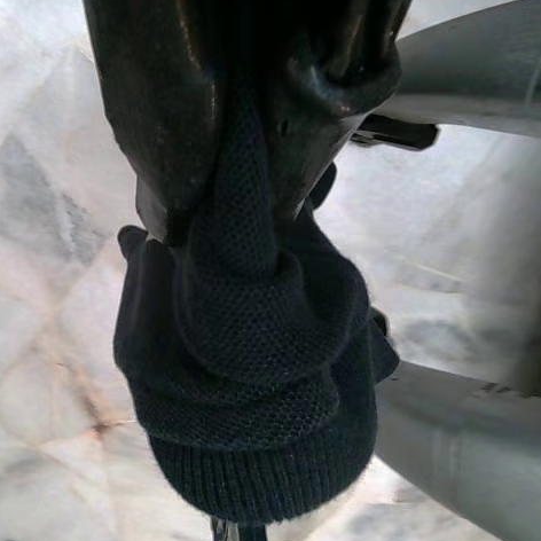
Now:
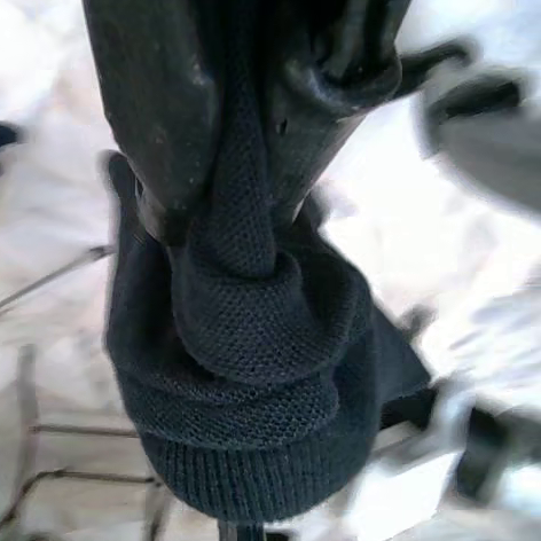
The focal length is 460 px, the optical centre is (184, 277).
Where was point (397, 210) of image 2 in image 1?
hidden
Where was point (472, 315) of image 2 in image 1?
[353, 526]
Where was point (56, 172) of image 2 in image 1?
out of view
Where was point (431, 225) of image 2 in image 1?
hidden
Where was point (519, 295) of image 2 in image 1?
[396, 507]
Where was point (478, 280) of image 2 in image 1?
[357, 488]
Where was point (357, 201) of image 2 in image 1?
hidden
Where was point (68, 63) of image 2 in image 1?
out of view
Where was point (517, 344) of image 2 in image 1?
out of view
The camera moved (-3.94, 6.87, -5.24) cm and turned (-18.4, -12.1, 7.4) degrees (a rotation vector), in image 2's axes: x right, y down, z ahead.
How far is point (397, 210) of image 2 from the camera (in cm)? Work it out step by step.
Same point in image 1: hidden, so can't triangulate
Depth ≈ 95.4 cm
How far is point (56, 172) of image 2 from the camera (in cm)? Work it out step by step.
Same point in image 1: out of view, so can't triangulate
Depth ≈ 97.6 cm
